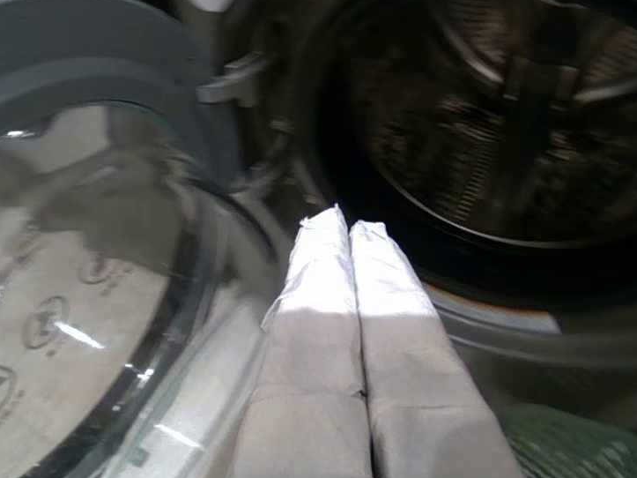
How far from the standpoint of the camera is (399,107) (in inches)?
33.99

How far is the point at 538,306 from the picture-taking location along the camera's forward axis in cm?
71.1

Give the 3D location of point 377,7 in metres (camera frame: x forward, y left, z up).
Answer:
(0.472, -0.047, 0.188)

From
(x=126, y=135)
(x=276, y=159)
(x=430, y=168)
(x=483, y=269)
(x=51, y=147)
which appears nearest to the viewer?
(x=51, y=147)

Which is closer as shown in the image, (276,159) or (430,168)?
(276,159)

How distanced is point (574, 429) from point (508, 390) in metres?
0.122

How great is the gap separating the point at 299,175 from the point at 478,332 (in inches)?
12.94

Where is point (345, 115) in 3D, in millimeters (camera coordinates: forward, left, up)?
(673, -31, 143)

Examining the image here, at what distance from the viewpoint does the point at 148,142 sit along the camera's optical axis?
46.4cm

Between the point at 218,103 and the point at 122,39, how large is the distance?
142 millimetres

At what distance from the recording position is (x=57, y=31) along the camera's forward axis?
348 millimetres

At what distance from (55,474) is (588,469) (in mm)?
690

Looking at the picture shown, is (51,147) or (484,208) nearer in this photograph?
(51,147)

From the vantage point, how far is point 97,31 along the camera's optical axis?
1.231ft

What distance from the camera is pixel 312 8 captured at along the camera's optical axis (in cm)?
49.8

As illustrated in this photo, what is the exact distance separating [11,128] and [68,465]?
403 mm

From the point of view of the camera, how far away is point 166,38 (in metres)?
0.439

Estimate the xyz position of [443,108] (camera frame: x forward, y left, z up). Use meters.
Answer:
(0.991, -0.212, 0.223)

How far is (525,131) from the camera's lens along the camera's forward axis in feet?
3.298

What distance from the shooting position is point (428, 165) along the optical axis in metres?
0.872

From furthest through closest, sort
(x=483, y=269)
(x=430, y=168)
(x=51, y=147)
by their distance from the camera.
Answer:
(x=430, y=168) > (x=483, y=269) > (x=51, y=147)

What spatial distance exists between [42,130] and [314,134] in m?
0.305

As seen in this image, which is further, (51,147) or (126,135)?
(126,135)
